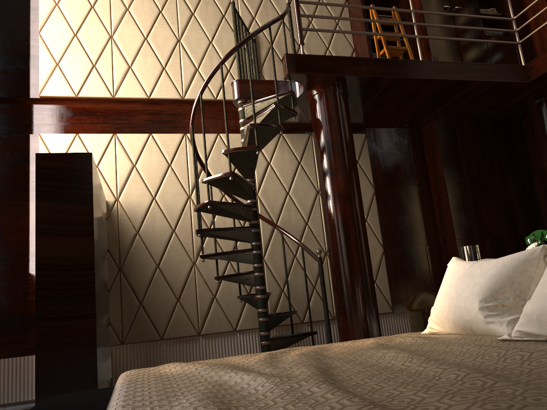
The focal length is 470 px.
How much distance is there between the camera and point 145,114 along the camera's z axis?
4.30m

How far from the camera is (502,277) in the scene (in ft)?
5.09

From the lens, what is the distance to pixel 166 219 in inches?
160

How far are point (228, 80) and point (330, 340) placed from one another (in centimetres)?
255

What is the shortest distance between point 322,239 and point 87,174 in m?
2.29

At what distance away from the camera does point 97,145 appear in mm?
4029

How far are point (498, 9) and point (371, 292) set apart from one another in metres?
3.78

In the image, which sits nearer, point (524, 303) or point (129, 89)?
point (524, 303)

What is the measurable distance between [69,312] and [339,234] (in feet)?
6.07

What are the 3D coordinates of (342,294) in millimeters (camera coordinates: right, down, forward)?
(494, 639, 3384)

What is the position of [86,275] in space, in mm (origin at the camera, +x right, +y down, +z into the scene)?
(-1043, 392, 2646)

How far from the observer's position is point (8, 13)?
4.12 meters

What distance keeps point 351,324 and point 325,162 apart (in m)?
1.20

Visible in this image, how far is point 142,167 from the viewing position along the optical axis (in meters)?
4.09

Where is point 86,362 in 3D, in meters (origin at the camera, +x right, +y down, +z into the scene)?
(-1.00, 0.85, 2.55)

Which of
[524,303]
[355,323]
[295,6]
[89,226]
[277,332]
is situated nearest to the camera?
[524,303]

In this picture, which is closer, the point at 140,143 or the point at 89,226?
the point at 89,226

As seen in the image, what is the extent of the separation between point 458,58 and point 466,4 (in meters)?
0.68

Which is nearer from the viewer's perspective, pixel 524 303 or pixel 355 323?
pixel 524 303

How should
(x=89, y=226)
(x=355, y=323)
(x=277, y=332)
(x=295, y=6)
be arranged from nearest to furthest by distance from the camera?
(x=89, y=226) < (x=355, y=323) < (x=295, y=6) < (x=277, y=332)

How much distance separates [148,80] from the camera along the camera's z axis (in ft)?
14.0

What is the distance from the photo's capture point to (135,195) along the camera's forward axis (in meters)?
4.02

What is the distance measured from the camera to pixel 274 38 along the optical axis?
15.6 ft
